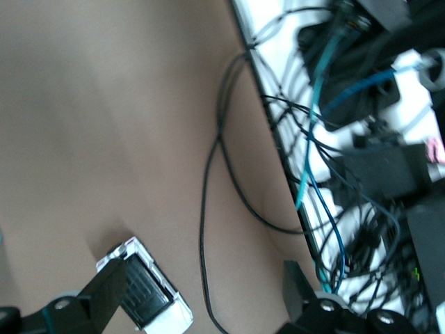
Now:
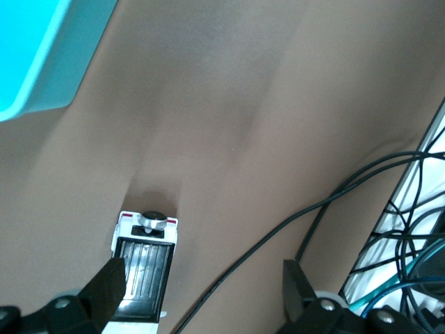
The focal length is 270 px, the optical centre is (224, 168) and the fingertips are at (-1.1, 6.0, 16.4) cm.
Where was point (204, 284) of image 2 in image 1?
[194, 256]
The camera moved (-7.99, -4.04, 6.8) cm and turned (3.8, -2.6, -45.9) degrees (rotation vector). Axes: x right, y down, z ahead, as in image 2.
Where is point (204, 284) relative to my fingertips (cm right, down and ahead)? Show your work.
Same point in image 1: (194, 256)
Lens distortion: small
Corrected for the turn = (194, 256) rotated by (-3.8, 2.6, 45.9) degrees = (143, 229)
Disparity in x = 143 - 204 = -61 px
Pixels from centre = 143 - 224 = -81 px
Depth = (focal length * move right - pixels from centre * move ahead) / disparity = (270 * (-7.99) - (-81) * 6.8) / (-61) = (-2157.3 - (-550.8)) / (-61) = -1606.5 / (-61) = 26.3 cm
Right of the camera: about -1.9 cm
Down from the camera: about 11.5 cm
From the fingertips = (right, down, depth) - fingertips = (-1.9, 11.5, 26.3) - (-1.1, 6.0, 16.4) = (-0.8, 5.5, 9.9) cm
Between the fingers? no
